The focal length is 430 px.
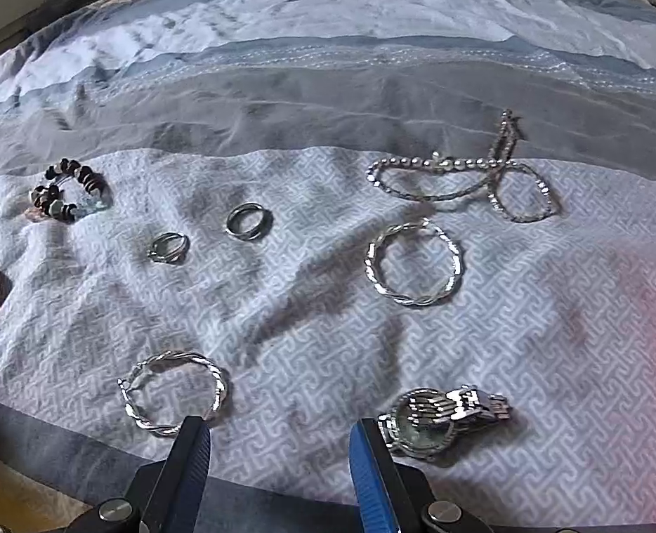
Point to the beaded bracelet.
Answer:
(70,192)

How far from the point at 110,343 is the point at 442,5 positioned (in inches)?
22.18

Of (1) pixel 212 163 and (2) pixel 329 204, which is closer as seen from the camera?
(2) pixel 329 204

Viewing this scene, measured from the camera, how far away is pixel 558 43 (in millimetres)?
378

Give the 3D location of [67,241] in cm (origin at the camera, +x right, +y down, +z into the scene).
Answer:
(-14.9, -1.8, 21.9)

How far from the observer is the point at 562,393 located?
13.0cm

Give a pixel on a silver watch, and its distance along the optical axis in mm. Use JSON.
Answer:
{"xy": [439, 413], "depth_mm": 133}

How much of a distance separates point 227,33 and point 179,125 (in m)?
0.28

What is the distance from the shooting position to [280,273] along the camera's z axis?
0.598 feet

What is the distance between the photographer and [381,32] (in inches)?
16.32

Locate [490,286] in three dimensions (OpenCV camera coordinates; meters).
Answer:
(0.065, 0.007, 0.165)

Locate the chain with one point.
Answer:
[467, 178]

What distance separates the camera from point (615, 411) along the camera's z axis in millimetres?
121

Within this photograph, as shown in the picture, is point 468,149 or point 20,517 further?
point 468,149

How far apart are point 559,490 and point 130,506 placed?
121mm

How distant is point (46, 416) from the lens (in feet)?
0.45

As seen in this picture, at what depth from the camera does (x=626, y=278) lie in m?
0.16

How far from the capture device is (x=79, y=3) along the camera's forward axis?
130.1 centimetres

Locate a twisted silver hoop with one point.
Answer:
(175,392)

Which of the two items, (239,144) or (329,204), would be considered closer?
(329,204)
